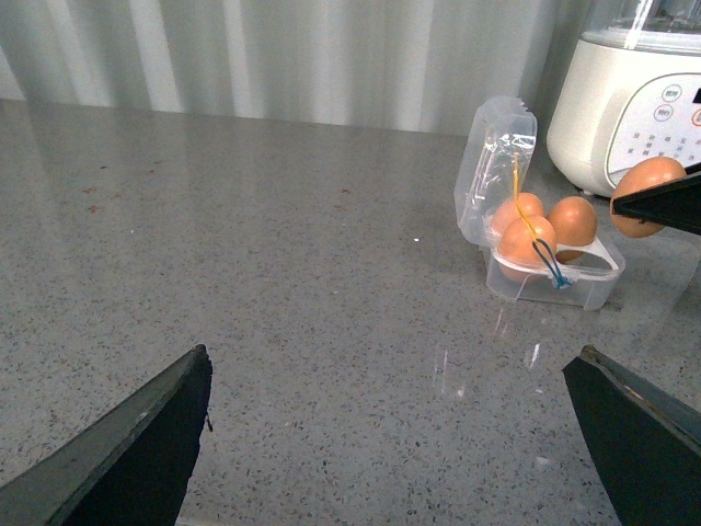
Looking at this photo, what's the depth of point 500,129?
Answer:
28.4 cm
What's the length of the vector from point 563,231 to point 500,129?
Answer:
12.1 cm
Distance of point 550,385 from the lens?
Answer:
27.3 cm
Determine whether point 296,92 is positioned farther from the camera than point 380,359.
Answer:
Yes
Tell me the distance from the viewpoint to point 356,157.
Answer:
62.4 cm
What is the direct line distance between point 356,157 and point 380,359?
Answer:
40.5 cm
How far is point 113,121 from me, looking through this camera?
Answer:
71.8 cm
